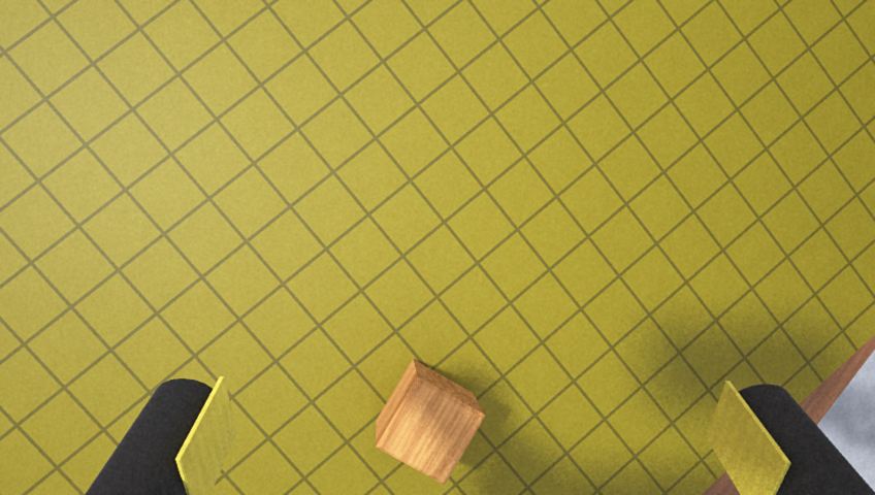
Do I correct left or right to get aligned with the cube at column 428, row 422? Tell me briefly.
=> Hmm, left.
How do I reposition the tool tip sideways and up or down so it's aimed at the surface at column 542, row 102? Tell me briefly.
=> About 4.1cm right and 2.9cm up.
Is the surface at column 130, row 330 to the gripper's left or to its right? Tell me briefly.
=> The answer is left.
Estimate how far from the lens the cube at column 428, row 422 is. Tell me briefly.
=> The camera is 19.6cm from the cube at column 428, row 422.
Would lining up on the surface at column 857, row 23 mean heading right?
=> Yes.
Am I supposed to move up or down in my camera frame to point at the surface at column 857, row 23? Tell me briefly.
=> Needs to go up.
